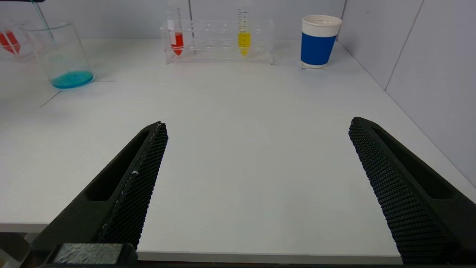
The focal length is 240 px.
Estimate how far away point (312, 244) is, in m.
0.218
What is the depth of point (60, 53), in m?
0.408
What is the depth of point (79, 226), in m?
0.066
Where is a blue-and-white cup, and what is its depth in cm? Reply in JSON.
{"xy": [321, 25], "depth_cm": 45.7}
